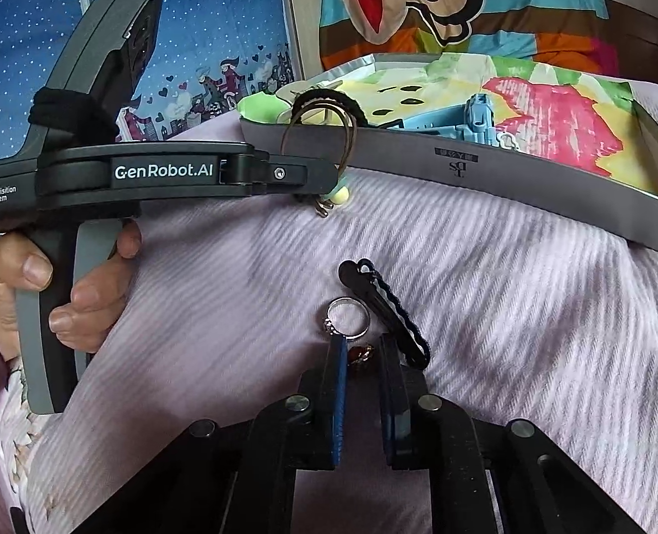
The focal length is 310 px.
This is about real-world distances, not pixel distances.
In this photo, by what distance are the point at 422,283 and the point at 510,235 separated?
0.047m

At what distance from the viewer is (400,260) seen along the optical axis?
0.439 feet

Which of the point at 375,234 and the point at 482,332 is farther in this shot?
the point at 375,234

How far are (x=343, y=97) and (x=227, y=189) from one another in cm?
10.3

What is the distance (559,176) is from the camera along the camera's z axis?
11.2 centimetres

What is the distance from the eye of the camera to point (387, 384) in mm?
84

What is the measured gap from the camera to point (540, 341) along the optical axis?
87 mm

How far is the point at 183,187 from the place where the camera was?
89 millimetres

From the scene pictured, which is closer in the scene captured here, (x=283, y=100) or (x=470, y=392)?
(x=470, y=392)

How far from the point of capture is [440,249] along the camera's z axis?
12.9 cm

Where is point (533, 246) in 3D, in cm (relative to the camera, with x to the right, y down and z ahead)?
(8.7, -0.9, 11.1)

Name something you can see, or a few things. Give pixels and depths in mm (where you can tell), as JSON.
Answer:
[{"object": "black hair clip", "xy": [387, 313], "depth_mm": 117}, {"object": "silver ring", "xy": [348, 318]}, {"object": "small red-and-gold earring", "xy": [361, 354], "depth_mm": 111}]

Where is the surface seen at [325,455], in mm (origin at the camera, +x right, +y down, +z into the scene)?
(-2, 44, 63)

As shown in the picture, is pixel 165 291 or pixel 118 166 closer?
pixel 118 166

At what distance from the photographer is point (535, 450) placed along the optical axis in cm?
4.9

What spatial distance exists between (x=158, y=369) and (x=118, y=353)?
0.94 inches

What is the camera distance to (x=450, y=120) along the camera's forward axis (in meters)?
0.177

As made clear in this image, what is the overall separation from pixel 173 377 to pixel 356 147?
159 mm
